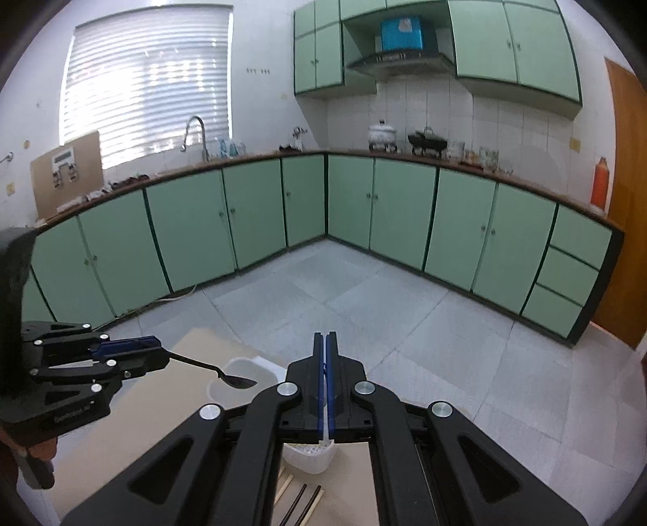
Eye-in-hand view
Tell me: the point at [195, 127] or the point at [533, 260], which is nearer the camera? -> The point at [533, 260]
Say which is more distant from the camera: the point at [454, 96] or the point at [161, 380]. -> The point at [454, 96]
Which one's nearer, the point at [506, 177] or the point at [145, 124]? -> The point at [506, 177]
